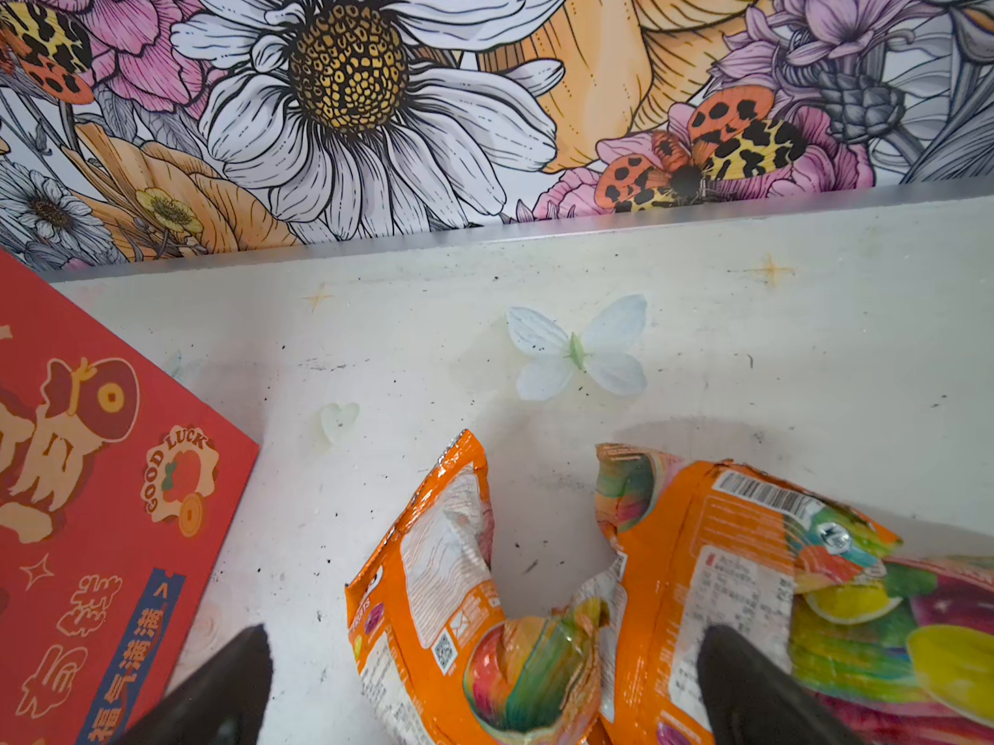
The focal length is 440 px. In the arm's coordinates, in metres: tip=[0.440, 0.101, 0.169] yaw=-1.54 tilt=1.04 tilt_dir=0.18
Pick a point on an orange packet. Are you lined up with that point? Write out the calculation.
Orange packet: pixel (481, 688)
Where the gripper would land if lowered straight down: (535, 666)
Error right in the image: about -0.021 m
Error up in the image: about -0.006 m
Image right, in the arm's axes = (cos(yaw), sin(yaw)) = (cos(-1.54), sin(-1.54)) = (0.031, -1.000)
Image up, in the arm's axes = (-sin(yaw), cos(yaw)) = (1.000, 0.031)
Move = error right * image right + error up * image up = -0.021 * (0.031, -1.000) + (-0.006) * (1.000, 0.031) = (-0.007, 0.021) m
New position = tip + move = (0.440, 0.101) + (-0.007, 0.021) = (0.433, 0.122) m
Distance to move = sqrt((-0.007)^2 + 0.021^2) = 0.022 m
Lined up (within 0.02 m)? 0.022 >= 0.02, so no
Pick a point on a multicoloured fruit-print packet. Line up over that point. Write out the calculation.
Multicoloured fruit-print packet: pixel (946, 656)
Where the gripper would land if lowered straight down: (535, 666)
Error right in the image: about 0.145 m
Error up in the image: about 0.002 m
Image right, in the arm's axes = (cos(yaw), sin(yaw)) = (cos(-1.54), sin(-1.54)) = (0.031, -1.000)
Image up, in the arm's axes = (-sin(yaw), cos(yaw)) = (1.000, 0.031)
Move = error right * image right + error up * image up = 0.145 * (0.031, -1.000) + 0.002 * (1.000, 0.031) = (0.006, -0.145) m
New position = tip + move = (0.440, 0.101) + (0.006, -0.145) = (0.446, -0.044) m
Distance to move = sqrt(0.006^2 + (-0.145)^2) = 0.145 m
Lined up before moving (within 0.02 m)? 0.145 >= 0.02, so no
